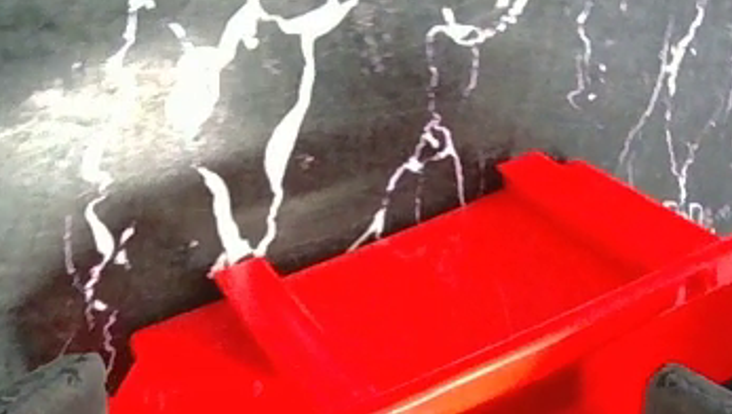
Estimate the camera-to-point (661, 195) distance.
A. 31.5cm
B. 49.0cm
A.

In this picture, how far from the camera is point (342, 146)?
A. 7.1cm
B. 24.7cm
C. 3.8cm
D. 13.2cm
B.

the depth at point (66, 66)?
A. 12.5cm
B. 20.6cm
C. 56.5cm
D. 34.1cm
B.

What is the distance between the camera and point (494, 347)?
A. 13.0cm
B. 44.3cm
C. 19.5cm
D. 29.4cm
C.

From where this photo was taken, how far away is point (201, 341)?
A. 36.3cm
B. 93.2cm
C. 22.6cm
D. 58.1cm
C.

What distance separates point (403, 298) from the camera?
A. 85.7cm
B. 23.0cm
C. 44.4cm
B.

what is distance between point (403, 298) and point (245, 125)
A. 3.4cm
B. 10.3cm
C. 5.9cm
C.

